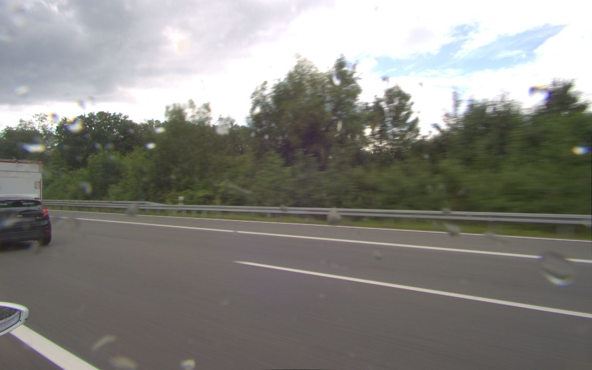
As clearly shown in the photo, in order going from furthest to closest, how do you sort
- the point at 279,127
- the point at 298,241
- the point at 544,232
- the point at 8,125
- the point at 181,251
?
the point at 279,127
the point at 8,125
the point at 544,232
the point at 298,241
the point at 181,251

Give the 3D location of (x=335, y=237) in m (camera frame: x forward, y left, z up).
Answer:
(10.11, -1.30, -1.52)

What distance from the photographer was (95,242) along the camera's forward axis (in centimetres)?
906

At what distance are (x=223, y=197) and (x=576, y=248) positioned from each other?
61.9 feet

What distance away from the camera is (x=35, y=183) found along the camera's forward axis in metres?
18.9

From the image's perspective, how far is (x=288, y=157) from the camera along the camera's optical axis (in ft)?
106

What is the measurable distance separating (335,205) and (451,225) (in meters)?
6.04

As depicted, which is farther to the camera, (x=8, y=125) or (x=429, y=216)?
(x=8, y=125)

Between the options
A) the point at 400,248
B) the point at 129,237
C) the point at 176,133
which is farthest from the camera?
the point at 176,133

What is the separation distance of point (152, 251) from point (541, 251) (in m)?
9.86

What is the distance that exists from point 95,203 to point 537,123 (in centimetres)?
3742

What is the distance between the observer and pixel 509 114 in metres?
23.1

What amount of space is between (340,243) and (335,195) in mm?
8210

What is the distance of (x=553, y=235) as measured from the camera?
36.7ft

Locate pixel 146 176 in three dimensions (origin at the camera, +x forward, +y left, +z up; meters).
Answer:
(25.80, 12.77, 1.19)

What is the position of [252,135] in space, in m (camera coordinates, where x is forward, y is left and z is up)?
(31.93, 4.60, 5.59)

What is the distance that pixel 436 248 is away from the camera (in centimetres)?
807

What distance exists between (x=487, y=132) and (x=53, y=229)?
2772 centimetres

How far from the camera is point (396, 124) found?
100ft

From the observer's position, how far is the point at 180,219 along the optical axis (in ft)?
57.4

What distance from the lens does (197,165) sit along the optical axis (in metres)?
25.7

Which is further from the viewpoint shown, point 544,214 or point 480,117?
point 480,117

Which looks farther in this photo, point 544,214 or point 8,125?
point 8,125
